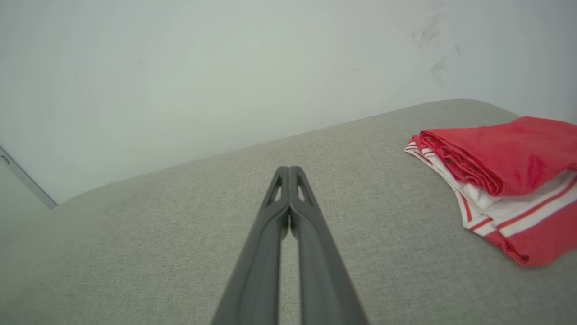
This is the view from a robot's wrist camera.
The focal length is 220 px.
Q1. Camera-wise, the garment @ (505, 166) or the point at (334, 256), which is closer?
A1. That would be the point at (334, 256).

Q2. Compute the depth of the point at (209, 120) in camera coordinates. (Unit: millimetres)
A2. Looks like 672 millimetres.

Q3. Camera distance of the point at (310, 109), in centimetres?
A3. Roughly 64.1 centimetres from the viewpoint.

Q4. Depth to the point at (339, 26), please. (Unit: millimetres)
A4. I'd estimate 534 millimetres.

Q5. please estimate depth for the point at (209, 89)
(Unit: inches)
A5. I'd estimate 24.6 inches.

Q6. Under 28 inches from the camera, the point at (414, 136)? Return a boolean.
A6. True

